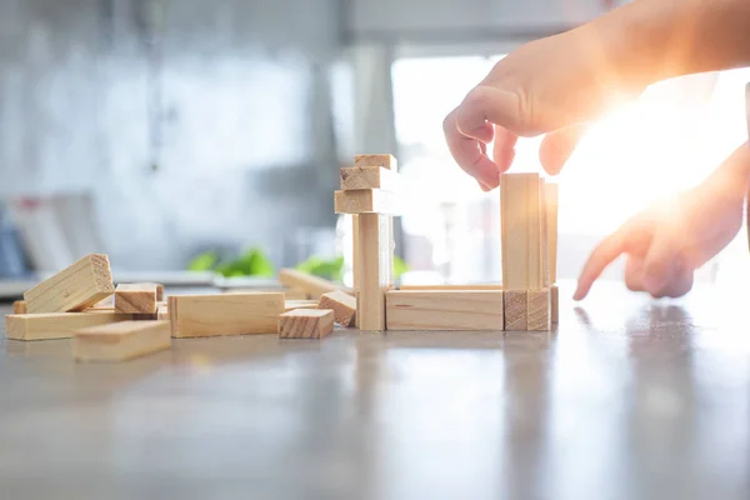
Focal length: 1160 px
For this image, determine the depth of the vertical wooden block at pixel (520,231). 744 millimeters
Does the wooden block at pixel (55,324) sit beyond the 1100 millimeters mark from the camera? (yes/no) No
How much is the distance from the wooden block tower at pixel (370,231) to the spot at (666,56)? 238 millimeters
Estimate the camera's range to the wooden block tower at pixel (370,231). 751 millimeters
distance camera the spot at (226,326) 722 millimeters
